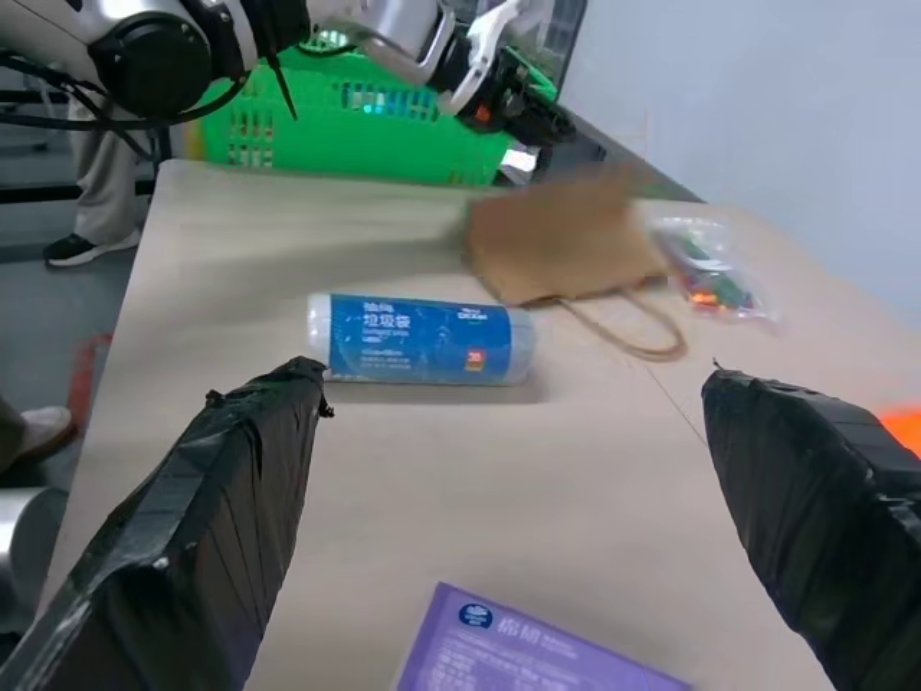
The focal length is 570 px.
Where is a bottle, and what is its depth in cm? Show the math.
Position in the image: (369, 339)
Opposite edges: (307, 336), (534, 346)
Apparent size = √((534 - 307)² + (346 - 336)²) = 227 px
True size ≈ 14.2 cm
Distance = focal length × true size / apparent size = 570 × 14.2 / 227 = 35.7 cm
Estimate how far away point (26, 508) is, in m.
0.34
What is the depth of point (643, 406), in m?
0.39
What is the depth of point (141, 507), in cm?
6.4
